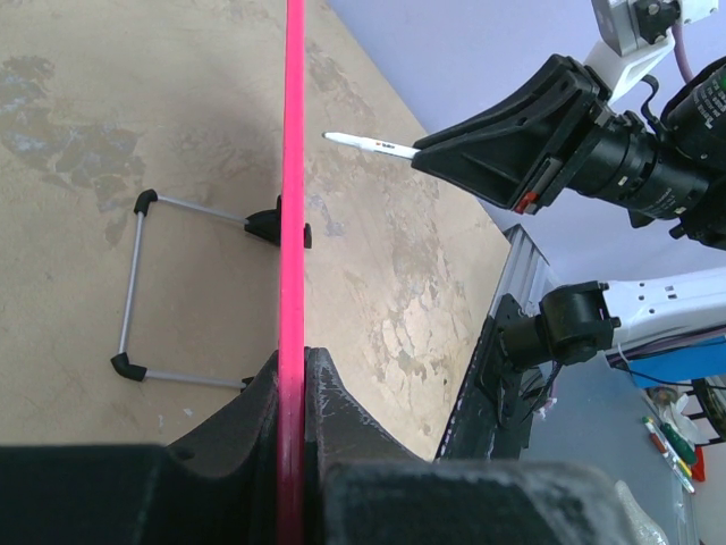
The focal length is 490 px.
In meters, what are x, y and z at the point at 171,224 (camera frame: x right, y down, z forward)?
(-0.161, -0.041, 0.400)

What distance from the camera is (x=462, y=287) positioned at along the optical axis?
69.5 cm

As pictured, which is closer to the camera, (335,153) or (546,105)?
(546,105)

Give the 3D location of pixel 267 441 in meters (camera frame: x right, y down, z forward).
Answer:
(-0.016, 0.027, 0.078)

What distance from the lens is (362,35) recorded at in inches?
32.50

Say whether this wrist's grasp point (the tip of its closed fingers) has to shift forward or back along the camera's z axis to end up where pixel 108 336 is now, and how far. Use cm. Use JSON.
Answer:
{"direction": "forward", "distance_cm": 18.0}

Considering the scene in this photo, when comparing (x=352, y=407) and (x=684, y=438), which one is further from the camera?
(x=684, y=438)

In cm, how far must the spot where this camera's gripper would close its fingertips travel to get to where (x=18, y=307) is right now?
25.0

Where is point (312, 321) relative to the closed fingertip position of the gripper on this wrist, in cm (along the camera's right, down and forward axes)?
(-3.2, 2.1, 32.4)

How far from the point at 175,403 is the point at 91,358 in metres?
0.066

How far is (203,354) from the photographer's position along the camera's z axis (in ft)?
1.225

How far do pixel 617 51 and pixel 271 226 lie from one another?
1.002ft

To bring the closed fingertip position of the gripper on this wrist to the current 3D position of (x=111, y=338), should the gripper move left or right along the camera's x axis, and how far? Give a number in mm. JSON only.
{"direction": "left", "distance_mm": 158}

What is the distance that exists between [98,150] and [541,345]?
546 millimetres

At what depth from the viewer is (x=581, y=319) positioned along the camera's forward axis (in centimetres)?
58.5

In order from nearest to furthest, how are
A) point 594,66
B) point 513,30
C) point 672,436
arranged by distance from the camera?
1. point 594,66
2. point 513,30
3. point 672,436

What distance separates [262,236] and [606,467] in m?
0.646

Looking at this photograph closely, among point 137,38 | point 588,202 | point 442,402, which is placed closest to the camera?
point 137,38

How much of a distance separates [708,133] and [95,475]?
39.4 centimetres

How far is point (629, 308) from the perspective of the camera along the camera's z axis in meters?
0.573

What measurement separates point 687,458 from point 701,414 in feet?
0.312

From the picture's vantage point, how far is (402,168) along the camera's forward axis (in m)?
0.713

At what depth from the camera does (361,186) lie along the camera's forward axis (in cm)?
62.4

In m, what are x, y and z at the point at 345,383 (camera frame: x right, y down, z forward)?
(-0.018, 0.107, 0.470)

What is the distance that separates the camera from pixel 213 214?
1.422ft

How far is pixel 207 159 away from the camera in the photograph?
45.8 centimetres

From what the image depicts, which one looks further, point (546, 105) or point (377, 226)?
point (377, 226)
